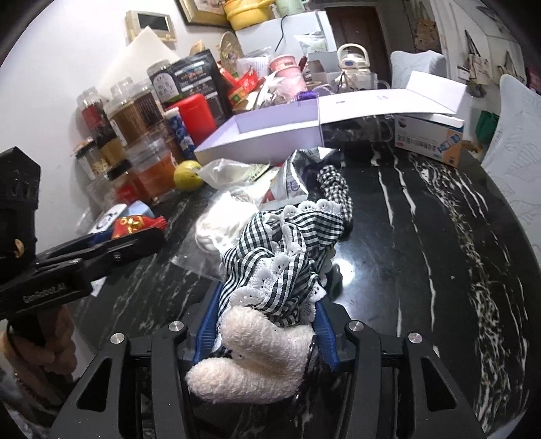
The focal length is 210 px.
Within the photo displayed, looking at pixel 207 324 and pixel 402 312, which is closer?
pixel 207 324

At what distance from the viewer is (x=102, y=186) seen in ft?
1.120

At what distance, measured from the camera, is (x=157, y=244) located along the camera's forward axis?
0.131 meters

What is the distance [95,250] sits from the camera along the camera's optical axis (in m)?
0.092

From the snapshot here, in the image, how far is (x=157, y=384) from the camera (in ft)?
0.146

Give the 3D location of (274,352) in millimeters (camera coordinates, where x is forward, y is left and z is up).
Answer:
(71, -3, -48)

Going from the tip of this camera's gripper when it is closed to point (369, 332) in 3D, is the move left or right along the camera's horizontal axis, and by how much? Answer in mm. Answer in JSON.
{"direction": "right", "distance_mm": 41}

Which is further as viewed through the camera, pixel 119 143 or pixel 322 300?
pixel 119 143

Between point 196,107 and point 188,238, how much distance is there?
11.86 inches

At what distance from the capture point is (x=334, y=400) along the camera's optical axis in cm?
9.5

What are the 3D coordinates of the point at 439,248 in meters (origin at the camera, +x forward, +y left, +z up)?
(0.143, -0.161, -0.017)

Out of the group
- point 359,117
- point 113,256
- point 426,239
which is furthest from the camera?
point 359,117

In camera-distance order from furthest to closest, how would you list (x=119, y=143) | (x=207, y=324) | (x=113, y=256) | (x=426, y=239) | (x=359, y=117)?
(x=119, y=143) → (x=359, y=117) → (x=426, y=239) → (x=113, y=256) → (x=207, y=324)

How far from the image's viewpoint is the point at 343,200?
0.620ft

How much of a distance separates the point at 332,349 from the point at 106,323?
27.0 cm

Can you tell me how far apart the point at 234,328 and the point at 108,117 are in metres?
0.411

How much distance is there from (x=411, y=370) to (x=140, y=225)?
172 mm

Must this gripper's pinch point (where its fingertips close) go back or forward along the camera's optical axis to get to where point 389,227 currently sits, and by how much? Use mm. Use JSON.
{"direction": "forward", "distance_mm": 51}

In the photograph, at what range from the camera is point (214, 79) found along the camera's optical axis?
0.429 m

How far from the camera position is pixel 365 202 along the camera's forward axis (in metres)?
0.213

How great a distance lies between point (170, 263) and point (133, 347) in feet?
0.597

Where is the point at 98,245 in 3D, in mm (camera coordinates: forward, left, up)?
(96, 102, -9)

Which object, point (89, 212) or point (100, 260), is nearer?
point (100, 260)

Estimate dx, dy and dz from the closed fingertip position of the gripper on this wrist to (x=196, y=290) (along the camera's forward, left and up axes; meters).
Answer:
(0.065, 0.071, -0.024)

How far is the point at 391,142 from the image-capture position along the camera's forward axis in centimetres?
29.1

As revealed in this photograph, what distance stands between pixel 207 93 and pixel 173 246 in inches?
16.45

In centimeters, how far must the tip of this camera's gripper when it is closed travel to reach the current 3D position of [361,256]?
9.3
